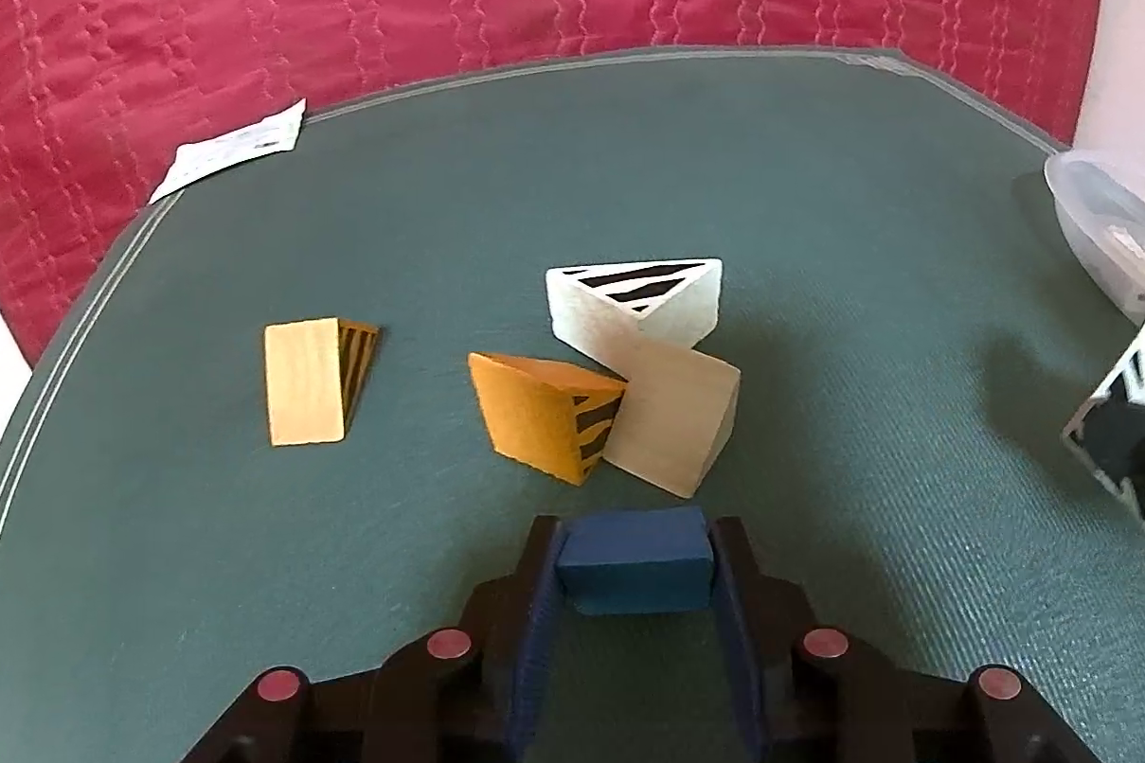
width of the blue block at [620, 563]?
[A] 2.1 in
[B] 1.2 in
B
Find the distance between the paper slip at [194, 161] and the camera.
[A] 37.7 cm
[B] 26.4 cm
A
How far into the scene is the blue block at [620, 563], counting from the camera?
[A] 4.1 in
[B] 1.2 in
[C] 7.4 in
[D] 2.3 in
A
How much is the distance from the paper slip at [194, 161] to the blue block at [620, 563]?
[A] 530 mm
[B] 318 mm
A
